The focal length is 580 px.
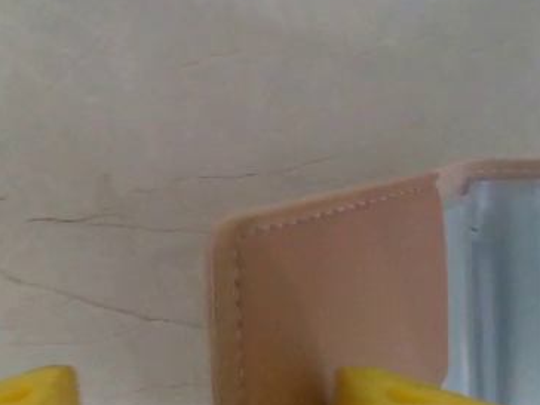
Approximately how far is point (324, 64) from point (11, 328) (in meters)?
0.11

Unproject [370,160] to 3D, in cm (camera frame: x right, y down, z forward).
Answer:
(3.0, -1.3, 18.0)

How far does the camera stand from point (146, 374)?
0.519ft

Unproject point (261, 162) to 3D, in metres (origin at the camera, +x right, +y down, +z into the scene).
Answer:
(-0.003, -0.011, 0.167)

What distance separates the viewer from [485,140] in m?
0.20

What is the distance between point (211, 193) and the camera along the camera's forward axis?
0.531 feet

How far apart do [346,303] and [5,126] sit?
0.10 meters

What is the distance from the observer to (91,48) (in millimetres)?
146

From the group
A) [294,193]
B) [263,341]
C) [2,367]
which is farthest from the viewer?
[294,193]

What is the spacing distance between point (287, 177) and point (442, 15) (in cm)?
7.3

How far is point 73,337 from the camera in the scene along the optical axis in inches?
5.90

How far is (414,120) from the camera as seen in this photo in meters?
0.19

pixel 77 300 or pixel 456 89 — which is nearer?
pixel 77 300

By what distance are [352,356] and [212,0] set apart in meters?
0.10

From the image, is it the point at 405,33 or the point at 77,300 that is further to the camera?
the point at 405,33

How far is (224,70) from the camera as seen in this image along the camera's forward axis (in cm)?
16.1

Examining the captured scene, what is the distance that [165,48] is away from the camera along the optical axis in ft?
0.51

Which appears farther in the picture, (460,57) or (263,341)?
(460,57)

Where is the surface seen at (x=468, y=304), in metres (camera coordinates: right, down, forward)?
(0.054, 0.028, 0.170)

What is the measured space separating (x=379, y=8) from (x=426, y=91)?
0.03 metres

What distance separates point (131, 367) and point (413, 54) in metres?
0.12

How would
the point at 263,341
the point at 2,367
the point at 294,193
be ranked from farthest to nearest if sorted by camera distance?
the point at 294,193, the point at 2,367, the point at 263,341

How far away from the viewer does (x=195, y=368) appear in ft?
0.54
